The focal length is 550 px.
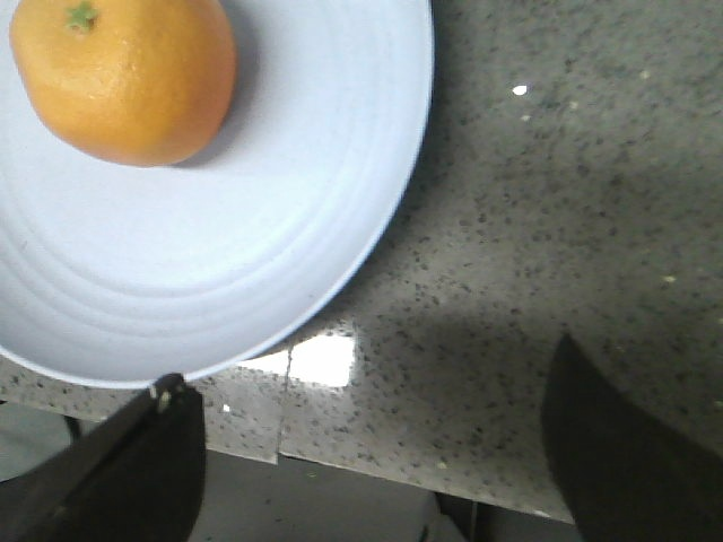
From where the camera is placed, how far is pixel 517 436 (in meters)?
0.195

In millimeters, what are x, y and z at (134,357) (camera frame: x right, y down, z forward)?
(-83, 37, 208)

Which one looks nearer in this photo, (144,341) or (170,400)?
(170,400)

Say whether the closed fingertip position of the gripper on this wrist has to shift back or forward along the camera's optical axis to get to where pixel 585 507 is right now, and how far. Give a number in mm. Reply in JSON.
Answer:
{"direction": "back", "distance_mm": 20}

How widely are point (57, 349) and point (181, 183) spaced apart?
0.080 metres

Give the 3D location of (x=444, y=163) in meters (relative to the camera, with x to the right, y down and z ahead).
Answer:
(0.032, -0.035, 0.208)

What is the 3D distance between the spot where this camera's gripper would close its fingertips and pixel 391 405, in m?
0.092

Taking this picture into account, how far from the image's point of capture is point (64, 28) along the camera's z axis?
0.564 feet

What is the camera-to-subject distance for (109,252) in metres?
0.233

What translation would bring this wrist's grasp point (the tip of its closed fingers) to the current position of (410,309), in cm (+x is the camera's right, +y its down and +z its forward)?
(1.7, -1.3, 9.0)

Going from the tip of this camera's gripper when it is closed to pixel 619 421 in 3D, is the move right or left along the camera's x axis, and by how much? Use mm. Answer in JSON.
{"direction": "right", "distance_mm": 38}

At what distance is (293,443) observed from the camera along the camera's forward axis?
21.2 cm

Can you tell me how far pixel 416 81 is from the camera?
0.184 m

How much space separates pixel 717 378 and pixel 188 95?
0.639 ft

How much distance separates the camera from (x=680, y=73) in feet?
0.633

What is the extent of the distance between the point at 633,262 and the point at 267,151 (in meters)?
0.141

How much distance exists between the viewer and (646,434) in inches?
3.29

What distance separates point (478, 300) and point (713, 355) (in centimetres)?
7.7

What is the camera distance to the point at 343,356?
8.29 inches

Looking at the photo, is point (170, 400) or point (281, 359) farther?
point (281, 359)

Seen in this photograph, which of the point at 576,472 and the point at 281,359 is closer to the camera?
the point at 576,472

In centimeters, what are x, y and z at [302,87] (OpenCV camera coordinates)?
(-2.2, -6.8, 22.2)

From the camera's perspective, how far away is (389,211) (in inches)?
7.05

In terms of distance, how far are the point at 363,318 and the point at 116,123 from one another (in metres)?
0.107

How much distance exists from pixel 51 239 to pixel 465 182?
0.175 m

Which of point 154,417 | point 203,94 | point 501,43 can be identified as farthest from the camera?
point 501,43

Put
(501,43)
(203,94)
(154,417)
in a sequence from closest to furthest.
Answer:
(154,417) → (203,94) → (501,43)
